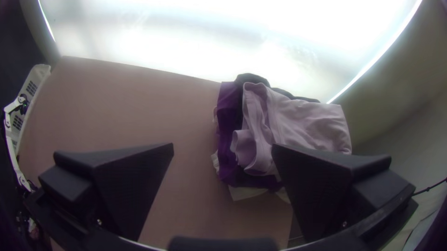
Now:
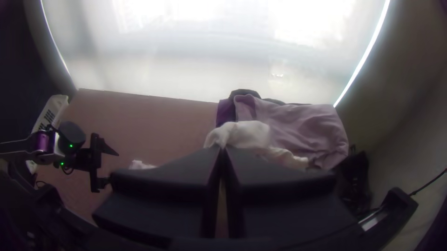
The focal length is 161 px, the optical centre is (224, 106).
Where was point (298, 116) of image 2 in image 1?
[308, 114]
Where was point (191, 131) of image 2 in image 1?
[184, 112]
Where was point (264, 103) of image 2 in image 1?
[276, 96]
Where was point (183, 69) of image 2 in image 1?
[179, 41]
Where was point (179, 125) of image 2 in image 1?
[170, 104]
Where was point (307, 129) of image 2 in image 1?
[315, 130]
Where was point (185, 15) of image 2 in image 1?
out of view
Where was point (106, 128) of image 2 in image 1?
[89, 103]
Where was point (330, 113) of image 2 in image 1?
[339, 116]
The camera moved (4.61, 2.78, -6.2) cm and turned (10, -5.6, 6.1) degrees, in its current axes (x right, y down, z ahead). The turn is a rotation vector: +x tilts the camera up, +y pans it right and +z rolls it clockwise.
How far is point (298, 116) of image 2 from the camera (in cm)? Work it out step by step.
Same point in image 1: (308, 114)
Lens distortion: too large to triangulate
Estimated depth: about 38.0 cm
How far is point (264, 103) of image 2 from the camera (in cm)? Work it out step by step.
Same point in image 1: (276, 96)
Lens distortion: small
Corrected for the turn = (276, 96) rotated by (-10, 5.6, -6.1) degrees = (294, 118)
Disparity in x = 294 - 264 = 30 px
Pixels from centre = 294 - 224 = 70 px
Depth = (focal length * move right - pixels from centre * move ahead) / disparity = (161 * 4.61 - 70 * (-6.2)) / 30 = (742.21 - (-434)) / 30 = 1176.21 / 30 = 39.2 cm
